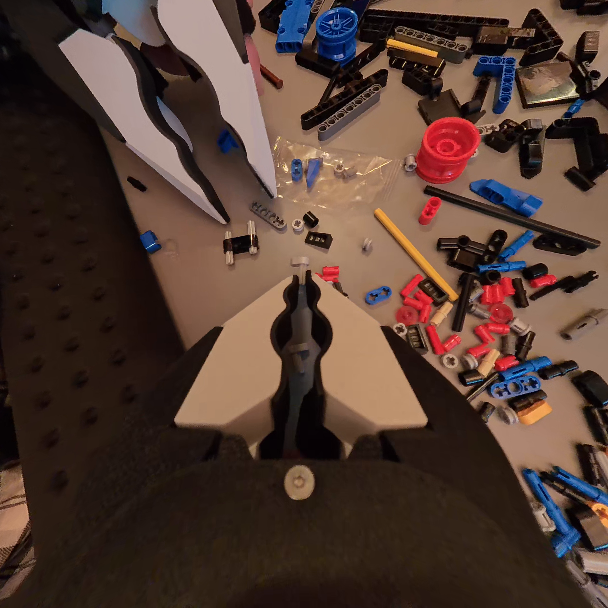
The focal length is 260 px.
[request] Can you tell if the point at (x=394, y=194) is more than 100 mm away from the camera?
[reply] yep
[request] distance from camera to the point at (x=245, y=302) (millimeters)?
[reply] 165 mm
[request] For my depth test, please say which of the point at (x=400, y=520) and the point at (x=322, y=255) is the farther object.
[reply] the point at (x=322, y=255)
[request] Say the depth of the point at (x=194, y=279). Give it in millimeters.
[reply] 174 mm
